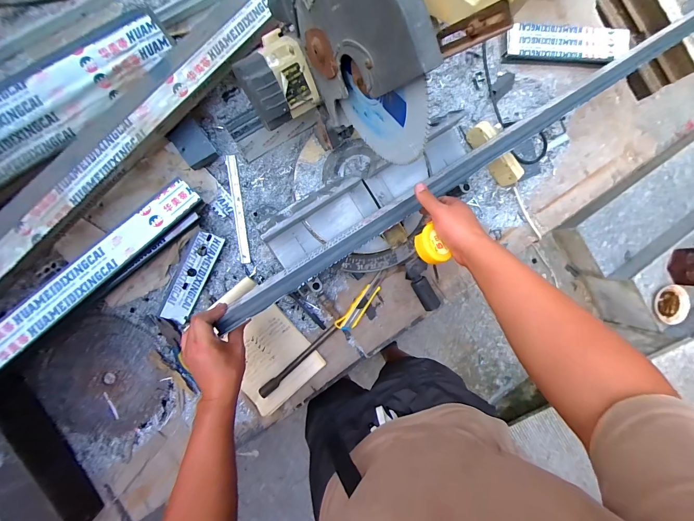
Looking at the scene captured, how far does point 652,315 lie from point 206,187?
1.878 metres

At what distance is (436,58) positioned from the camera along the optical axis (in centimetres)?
26.0

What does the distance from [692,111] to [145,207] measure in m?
2.702

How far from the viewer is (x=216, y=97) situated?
0.625 meters

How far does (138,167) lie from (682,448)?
2.784ft

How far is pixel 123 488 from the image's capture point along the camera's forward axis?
0.629 metres

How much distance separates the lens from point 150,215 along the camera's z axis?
0.554 m

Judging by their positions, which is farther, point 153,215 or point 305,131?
point 305,131

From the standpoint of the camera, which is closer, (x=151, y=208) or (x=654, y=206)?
(x=151, y=208)

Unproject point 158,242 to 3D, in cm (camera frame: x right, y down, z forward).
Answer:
(-36.6, -3.5, 56.8)

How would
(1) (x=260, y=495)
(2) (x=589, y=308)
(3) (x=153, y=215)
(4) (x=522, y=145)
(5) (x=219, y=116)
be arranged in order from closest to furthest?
(3) (x=153, y=215)
(5) (x=219, y=116)
(4) (x=522, y=145)
(1) (x=260, y=495)
(2) (x=589, y=308)

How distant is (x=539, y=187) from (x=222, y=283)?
0.819 metres

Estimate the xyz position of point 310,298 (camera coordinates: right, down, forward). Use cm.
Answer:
(-8.4, 8.8, 67.8)

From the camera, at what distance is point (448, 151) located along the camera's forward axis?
2.124 ft

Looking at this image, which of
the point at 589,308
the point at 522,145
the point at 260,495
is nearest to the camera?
the point at 522,145

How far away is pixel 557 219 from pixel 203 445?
908 mm

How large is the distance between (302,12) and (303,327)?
22.31 inches

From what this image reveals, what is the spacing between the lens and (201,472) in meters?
0.415

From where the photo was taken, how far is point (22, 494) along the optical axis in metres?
0.570

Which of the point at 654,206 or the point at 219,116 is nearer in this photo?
the point at 219,116

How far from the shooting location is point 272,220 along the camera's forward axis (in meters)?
0.575

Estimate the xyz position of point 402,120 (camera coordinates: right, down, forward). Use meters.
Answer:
(0.068, -0.171, 0.357)

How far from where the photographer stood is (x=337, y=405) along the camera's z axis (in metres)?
0.710
